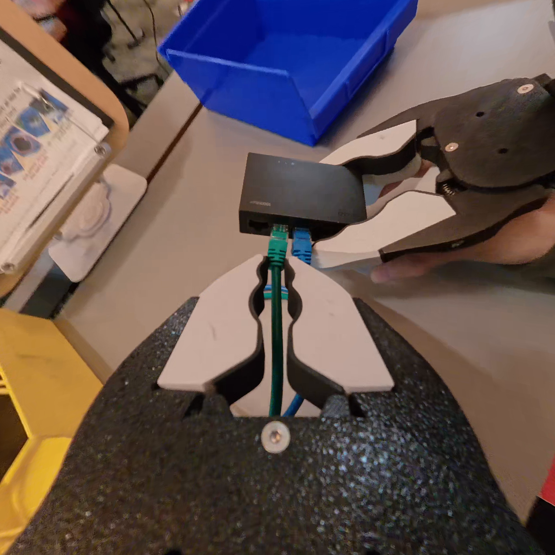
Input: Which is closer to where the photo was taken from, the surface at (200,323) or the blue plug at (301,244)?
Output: Should be the surface at (200,323).
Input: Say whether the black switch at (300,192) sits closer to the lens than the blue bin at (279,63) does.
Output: yep
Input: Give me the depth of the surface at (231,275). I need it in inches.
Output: The camera is 4.2 in from the surface at (231,275).
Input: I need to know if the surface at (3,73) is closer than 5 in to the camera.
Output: nope
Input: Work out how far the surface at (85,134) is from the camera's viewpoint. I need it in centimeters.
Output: Estimated at 30.7 cm.
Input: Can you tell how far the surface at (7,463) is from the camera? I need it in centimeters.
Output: Somewhere near 31.7 cm.
